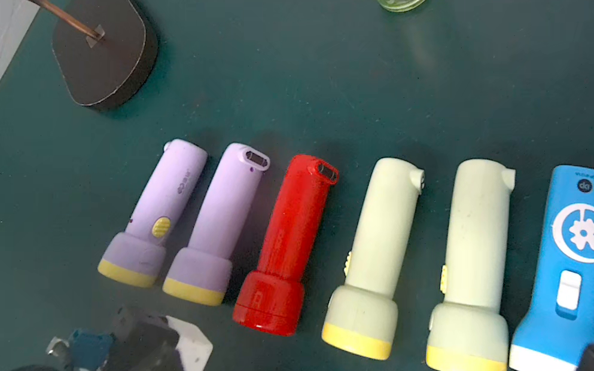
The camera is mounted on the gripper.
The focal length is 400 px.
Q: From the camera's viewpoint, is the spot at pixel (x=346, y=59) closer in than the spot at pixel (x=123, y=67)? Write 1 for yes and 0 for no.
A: 1
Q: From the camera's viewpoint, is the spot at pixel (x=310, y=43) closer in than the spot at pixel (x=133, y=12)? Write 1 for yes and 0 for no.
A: 1
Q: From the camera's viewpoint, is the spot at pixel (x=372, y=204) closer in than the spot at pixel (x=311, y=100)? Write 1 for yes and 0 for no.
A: 1
